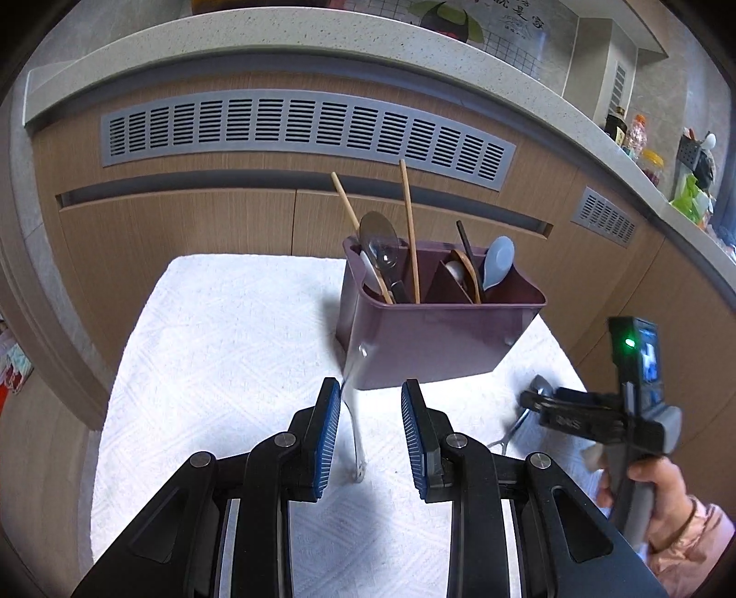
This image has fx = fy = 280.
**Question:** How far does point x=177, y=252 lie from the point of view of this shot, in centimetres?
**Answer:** approximately 34.4 cm

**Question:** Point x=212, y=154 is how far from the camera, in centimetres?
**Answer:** approximately 26.8 cm

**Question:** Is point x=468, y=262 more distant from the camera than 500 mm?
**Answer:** no

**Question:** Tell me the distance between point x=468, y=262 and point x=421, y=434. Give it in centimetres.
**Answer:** approximately 19.0 cm

